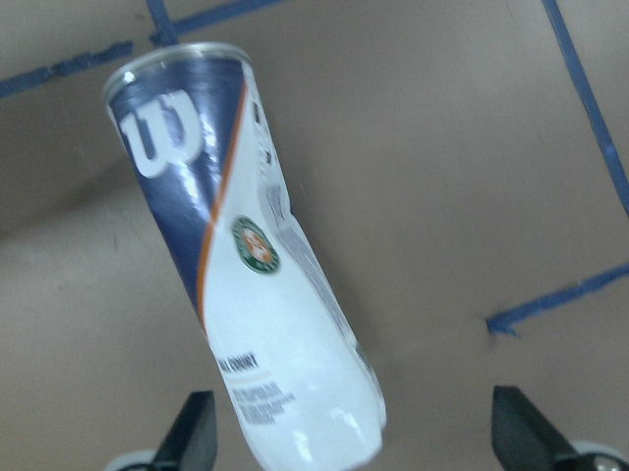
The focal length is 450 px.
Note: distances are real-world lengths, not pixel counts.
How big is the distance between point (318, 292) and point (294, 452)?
72 millimetres

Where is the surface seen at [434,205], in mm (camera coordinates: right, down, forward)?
(72, -17, 285)

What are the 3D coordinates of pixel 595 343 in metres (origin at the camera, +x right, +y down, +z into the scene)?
(0.176, 0.071, 0.290)

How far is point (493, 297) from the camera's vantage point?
0.29 m

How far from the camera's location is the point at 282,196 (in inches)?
8.79

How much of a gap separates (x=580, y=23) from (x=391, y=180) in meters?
0.17

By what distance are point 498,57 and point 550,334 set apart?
0.18m

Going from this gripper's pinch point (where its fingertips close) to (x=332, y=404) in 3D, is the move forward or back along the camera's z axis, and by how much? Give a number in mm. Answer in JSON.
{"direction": "forward", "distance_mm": 47}

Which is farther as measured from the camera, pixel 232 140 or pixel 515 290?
pixel 515 290

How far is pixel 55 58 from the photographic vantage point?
27.0 centimetres

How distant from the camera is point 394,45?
28.6 centimetres

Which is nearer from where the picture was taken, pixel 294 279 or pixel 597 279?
pixel 294 279

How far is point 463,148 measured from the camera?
28.7 cm

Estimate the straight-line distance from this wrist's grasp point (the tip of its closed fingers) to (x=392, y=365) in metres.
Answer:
0.13

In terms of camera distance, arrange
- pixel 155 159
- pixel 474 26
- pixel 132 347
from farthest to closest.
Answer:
pixel 474 26
pixel 132 347
pixel 155 159

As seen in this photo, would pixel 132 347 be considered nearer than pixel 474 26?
Yes

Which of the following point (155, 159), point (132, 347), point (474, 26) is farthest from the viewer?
point (474, 26)

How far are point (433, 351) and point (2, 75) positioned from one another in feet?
1.01

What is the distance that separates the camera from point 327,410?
20.6 centimetres

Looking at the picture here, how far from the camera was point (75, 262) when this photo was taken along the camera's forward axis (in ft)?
0.88

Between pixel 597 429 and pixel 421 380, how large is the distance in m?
0.12

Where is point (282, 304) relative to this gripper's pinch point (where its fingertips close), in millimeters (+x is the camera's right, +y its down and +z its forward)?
(-28, -28, 43)

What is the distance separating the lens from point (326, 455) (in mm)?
206

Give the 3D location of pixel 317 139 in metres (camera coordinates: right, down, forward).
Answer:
(-0.002, -0.057, 0.280)

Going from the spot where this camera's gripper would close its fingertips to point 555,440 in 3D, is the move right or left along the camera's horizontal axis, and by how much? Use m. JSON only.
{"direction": "right", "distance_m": 0.048}

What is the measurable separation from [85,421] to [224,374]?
0.12 m

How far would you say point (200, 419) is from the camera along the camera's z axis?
0.13 m
